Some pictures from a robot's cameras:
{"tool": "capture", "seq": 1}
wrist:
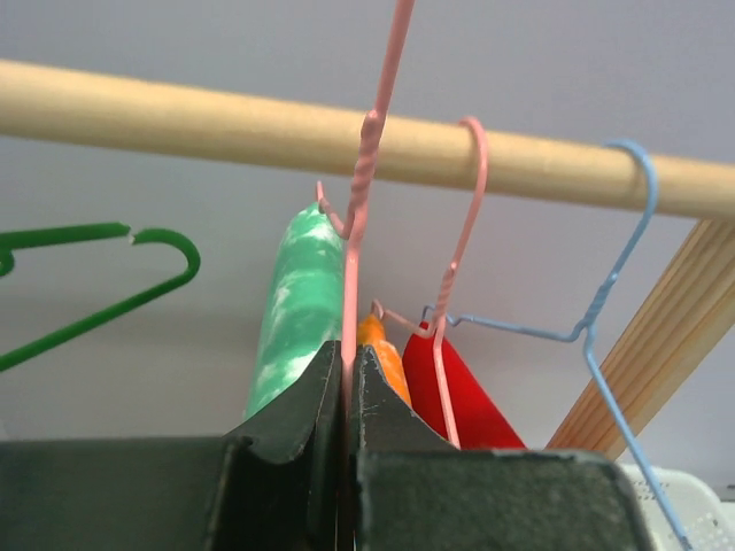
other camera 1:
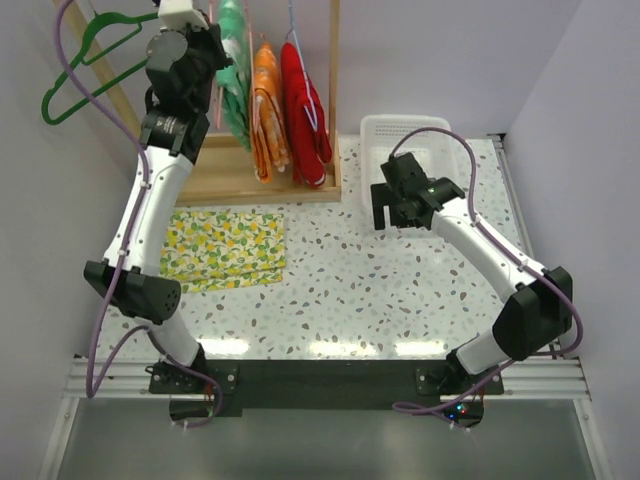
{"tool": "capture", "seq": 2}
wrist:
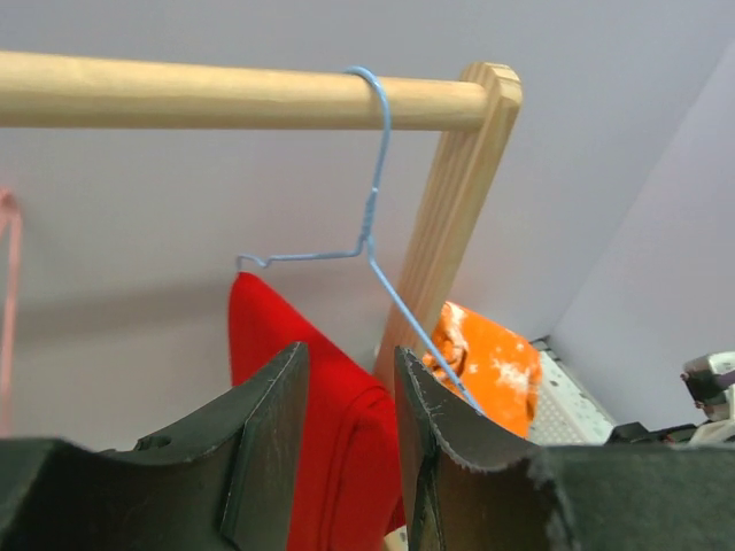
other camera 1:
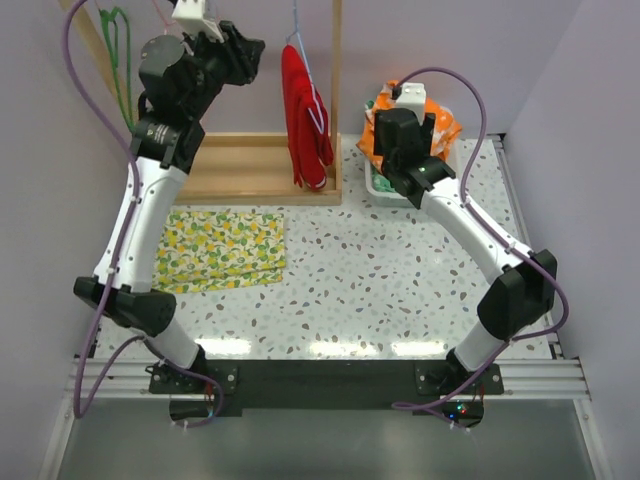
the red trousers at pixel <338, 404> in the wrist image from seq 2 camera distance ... 332 mm
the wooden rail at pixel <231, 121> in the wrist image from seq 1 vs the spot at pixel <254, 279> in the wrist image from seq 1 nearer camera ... The wooden rail at pixel <231, 121> in the wrist image from seq 1
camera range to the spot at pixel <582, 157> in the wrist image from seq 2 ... 658 mm
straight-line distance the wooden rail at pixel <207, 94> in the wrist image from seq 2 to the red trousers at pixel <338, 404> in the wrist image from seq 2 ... 228 mm
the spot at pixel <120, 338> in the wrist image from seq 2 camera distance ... 509 mm
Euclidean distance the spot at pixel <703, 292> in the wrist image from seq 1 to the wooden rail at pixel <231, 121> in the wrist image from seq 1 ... 265 mm
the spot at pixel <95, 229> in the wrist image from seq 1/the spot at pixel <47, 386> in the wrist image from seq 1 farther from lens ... The spot at pixel <47, 386> in the wrist image from seq 1
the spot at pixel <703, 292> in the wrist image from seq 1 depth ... 252 mm
